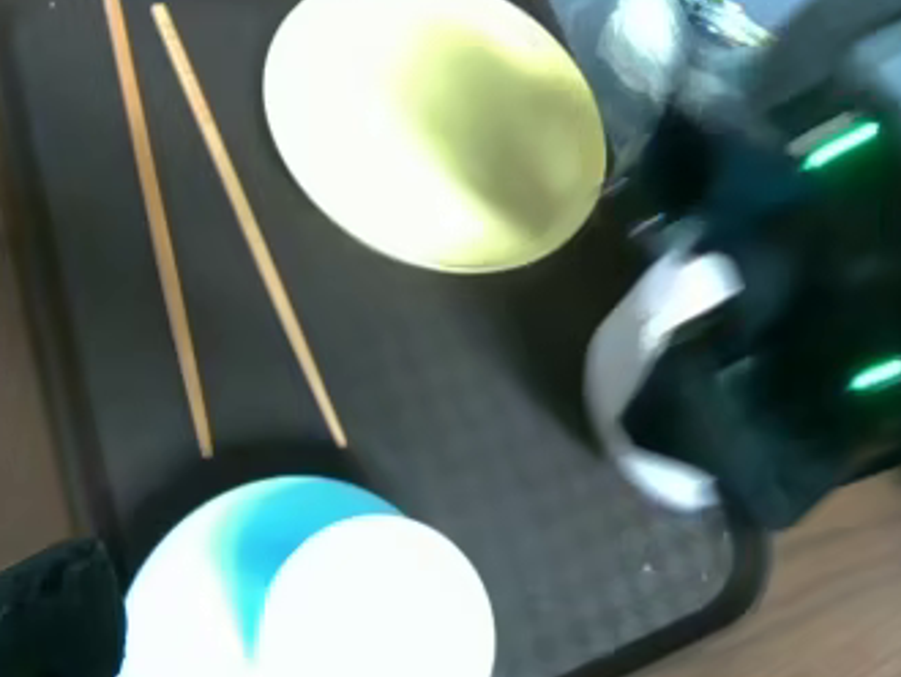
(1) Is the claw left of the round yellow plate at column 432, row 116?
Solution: No
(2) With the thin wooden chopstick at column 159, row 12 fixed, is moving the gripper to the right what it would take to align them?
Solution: No
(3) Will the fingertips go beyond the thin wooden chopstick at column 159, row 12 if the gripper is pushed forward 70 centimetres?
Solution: Yes
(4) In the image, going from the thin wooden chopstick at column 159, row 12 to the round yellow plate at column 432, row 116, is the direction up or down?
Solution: Down
